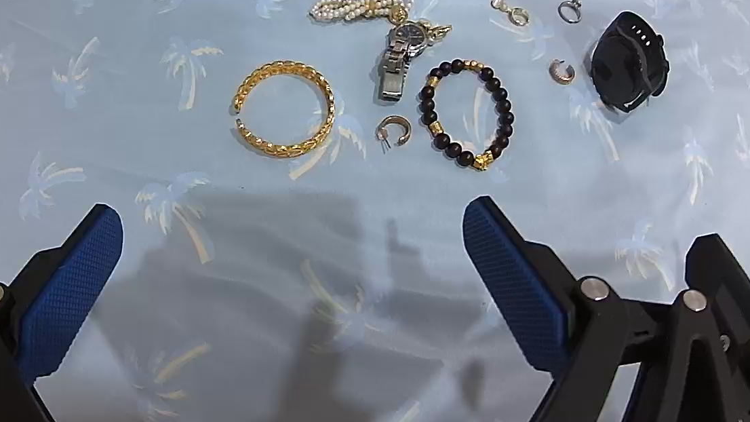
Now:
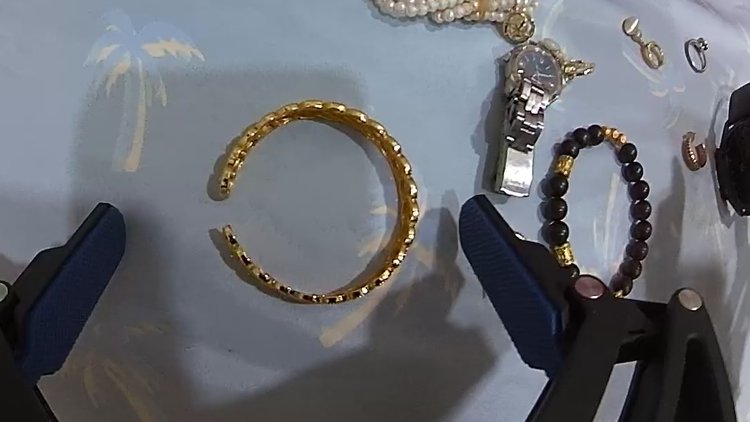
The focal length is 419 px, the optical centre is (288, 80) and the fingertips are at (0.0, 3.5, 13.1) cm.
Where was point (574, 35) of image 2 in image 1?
[447, 14]
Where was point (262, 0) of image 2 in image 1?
[252, 23]
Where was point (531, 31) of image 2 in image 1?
[406, 16]
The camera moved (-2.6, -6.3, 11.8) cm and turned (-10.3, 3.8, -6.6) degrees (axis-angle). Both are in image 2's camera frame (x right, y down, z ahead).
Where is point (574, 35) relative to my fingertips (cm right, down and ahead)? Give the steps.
Same point in image 1: (447, 14)
Lens distortion: too large to triangulate
Estimated depth ~ 15.1 cm
Right of the camera ~ 12.5 cm
Down from the camera ~ -2.0 cm
From the fingertips = (right, down, depth) - fingertips = (12.5, -2.0, 15.1) - (0.0, 3.5, 13.1) = (12.5, -5.5, 2.0) cm
Is that point where the fingertips would close? no
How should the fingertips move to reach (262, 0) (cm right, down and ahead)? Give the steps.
Same point in image 1: (252, 23)
Lens distortion: small
With the camera's turn undone = (252, 23) rotated by (10.3, -3.8, 6.6) degrees = (233, -63)
Disparity in y = -63 - 0 = -63 px
Pixels from centre = -63 - 80 = -143 px
Depth = (focal length * move down - pixels from centre * move ahead) / disparity = (419 * (-6.3) - (-143) * 11.8) / (-63) = (-2639.7 - (-1687.4)) / (-63) = -952.3 / (-63) = 15.1 cm
Right of the camera = (x - centre x) * depth / focal length = (262 - 288) * 15.1 / 419 = -0.9 cm
Down from the camera = (y - centre y) * depth / focal length = (0 - 80) * 15.1 / 419 = -2.9 cm
From the fingertips = (right, down, depth) - fingertips = (-0.9, -2.9, 15.1) - (0.0, 3.5, 13.1) = (-0.9, -6.4, 2.0) cm
Is that point where the fingertips would close? no
